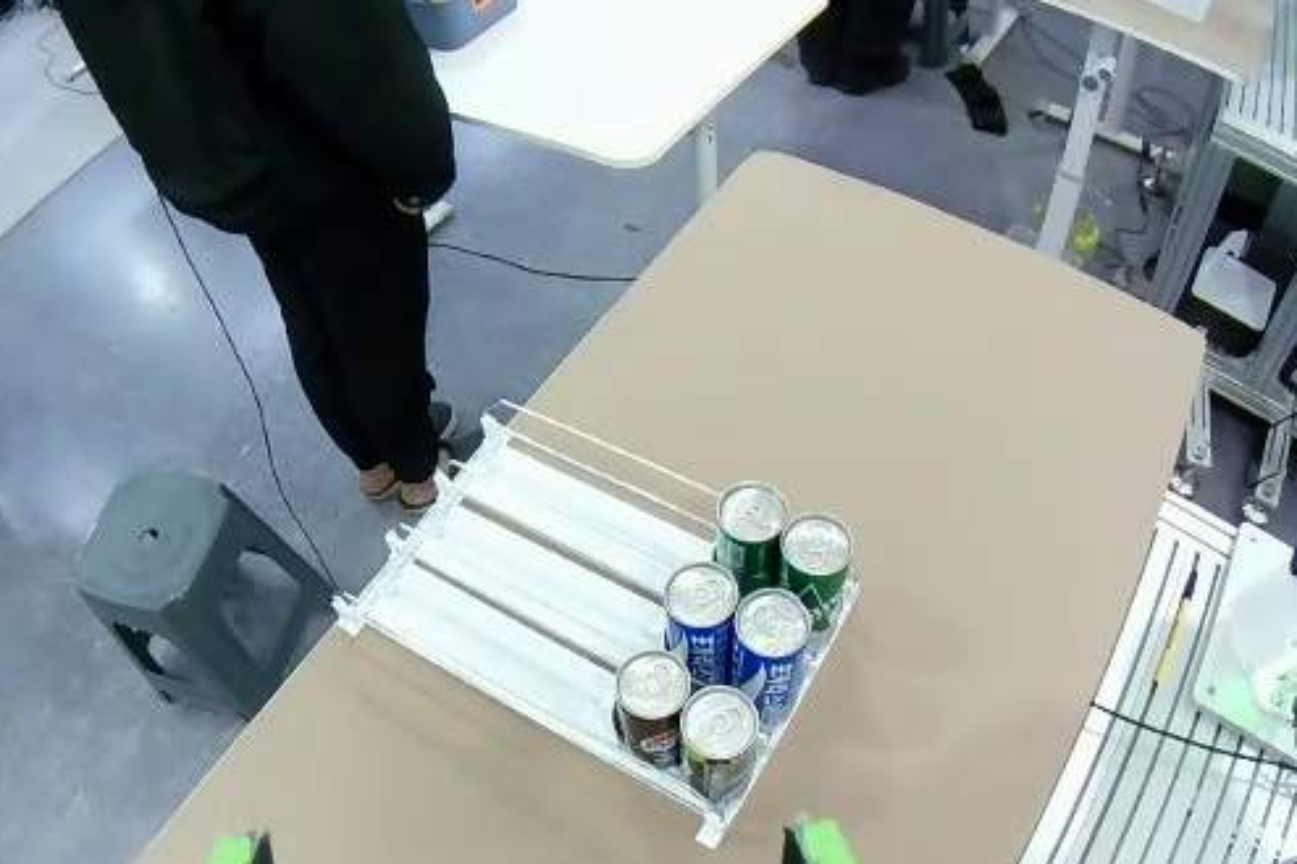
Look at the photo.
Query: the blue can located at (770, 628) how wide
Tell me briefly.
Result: Around 4.9 centimetres across.
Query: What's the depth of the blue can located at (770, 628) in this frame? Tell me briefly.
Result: 61.7 centimetres, roughly.
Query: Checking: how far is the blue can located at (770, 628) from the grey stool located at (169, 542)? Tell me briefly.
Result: Straight line: 117.2 centimetres.
